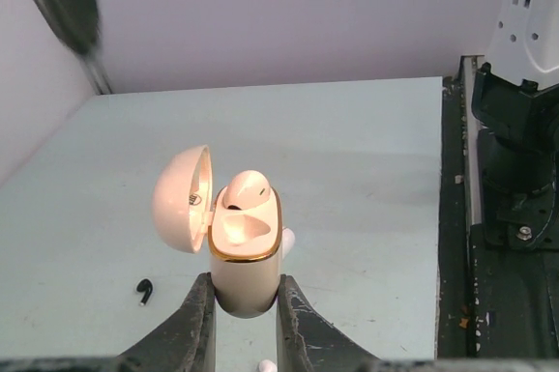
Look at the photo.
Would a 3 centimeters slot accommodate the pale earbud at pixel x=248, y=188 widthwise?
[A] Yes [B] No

[A]

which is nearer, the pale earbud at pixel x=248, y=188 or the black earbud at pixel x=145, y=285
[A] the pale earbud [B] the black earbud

[A]

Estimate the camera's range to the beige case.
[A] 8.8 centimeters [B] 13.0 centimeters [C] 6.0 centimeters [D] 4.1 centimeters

[B]

